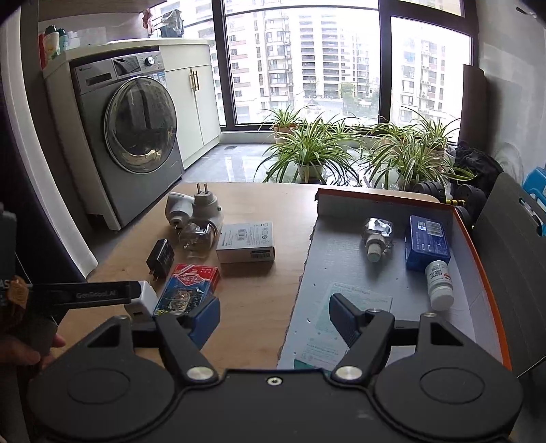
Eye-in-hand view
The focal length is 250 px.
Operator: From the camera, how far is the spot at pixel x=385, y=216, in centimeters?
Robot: Roughly 36.7 cm.
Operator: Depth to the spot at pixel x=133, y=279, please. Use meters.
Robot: The depth is 0.326 m.
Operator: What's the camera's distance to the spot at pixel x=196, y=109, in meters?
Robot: Maybe 1.497 m.
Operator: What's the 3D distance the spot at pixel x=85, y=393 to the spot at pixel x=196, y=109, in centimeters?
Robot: Around 178.6 cm, point to point.
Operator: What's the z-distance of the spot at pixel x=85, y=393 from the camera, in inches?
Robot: Looks like 1.5 in.
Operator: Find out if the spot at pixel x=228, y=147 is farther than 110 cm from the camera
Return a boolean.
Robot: true
